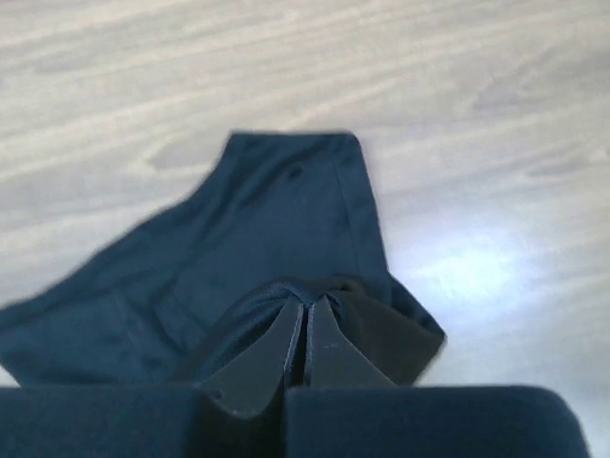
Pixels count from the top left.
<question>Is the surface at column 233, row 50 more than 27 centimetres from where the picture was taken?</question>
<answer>yep</answer>
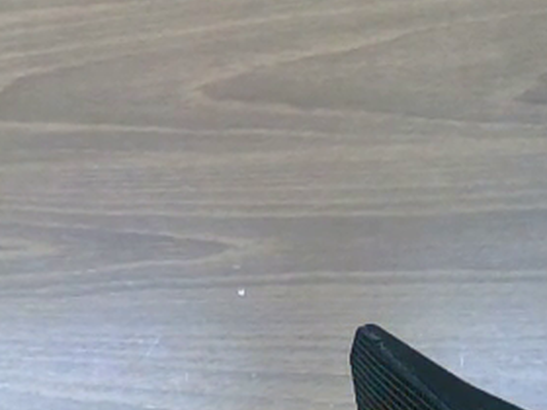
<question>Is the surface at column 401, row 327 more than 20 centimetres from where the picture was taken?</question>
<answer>yep</answer>
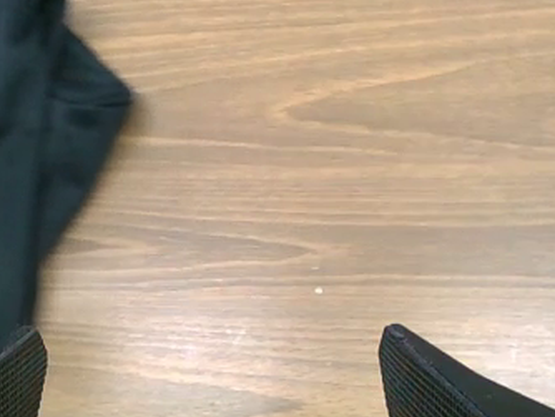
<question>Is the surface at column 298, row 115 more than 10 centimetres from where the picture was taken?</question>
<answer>yep</answer>
